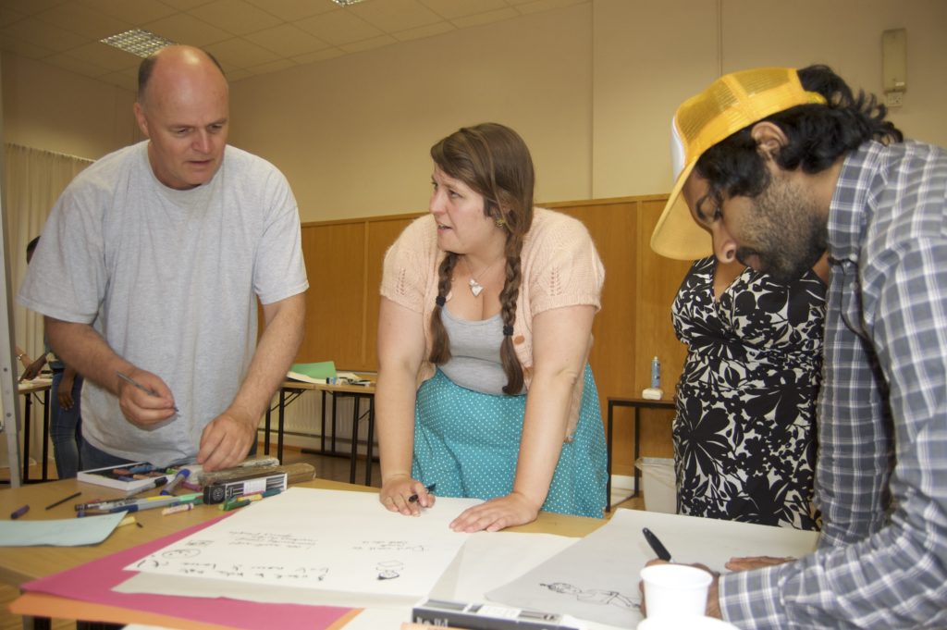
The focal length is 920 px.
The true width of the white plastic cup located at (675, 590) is six centimetres.
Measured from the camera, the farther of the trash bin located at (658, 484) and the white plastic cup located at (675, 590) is the trash bin.
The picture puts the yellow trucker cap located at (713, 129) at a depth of one hundred fourteen centimetres.
